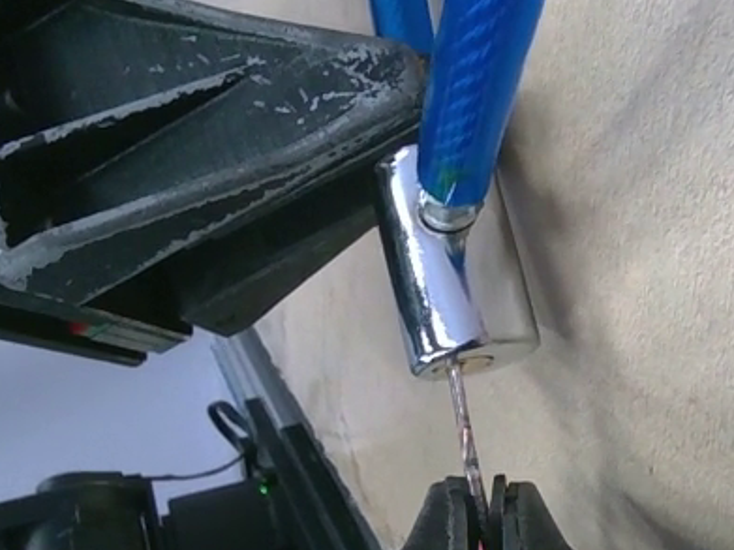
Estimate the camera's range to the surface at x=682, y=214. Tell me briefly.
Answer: Maybe 11.6cm.
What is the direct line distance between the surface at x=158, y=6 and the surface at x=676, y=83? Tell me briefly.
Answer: About 10.0cm apart.
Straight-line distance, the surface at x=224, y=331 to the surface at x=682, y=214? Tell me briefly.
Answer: 12.0cm or so.
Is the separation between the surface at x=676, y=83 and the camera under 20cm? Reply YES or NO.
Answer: YES
